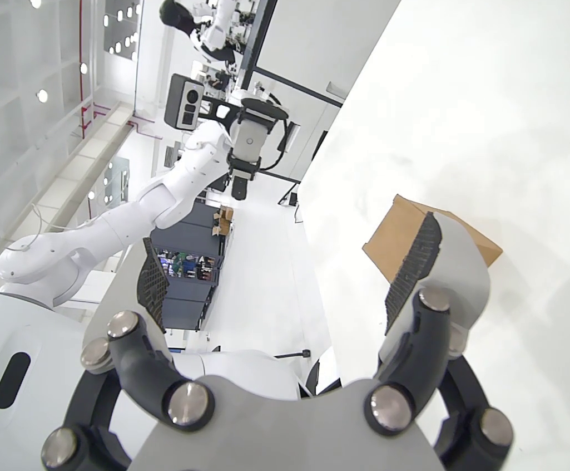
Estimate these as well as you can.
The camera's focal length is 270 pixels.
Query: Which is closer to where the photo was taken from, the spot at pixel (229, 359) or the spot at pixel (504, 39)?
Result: The spot at pixel (504, 39)
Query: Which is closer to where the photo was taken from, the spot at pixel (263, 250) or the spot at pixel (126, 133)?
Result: The spot at pixel (263, 250)
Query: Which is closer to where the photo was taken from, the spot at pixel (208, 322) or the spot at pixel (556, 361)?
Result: The spot at pixel (556, 361)
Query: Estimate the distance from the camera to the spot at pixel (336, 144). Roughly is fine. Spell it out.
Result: Sixty-two centimetres
